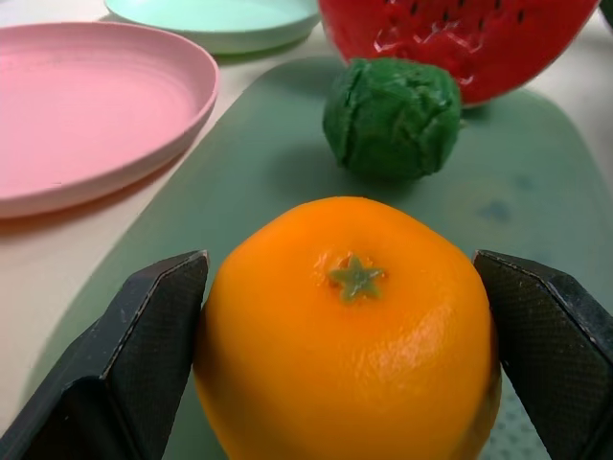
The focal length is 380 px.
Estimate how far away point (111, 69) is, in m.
0.266
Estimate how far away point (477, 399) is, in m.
0.071
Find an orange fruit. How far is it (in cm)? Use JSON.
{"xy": [349, 335], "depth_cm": 6.9}
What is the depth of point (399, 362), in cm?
6.6
